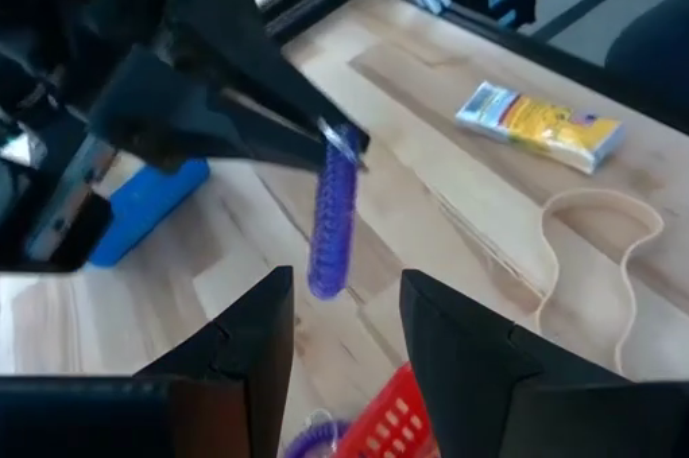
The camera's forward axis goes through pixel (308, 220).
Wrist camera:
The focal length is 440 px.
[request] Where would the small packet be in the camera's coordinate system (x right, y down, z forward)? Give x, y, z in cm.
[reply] [16.4, -5.0, 26.3]
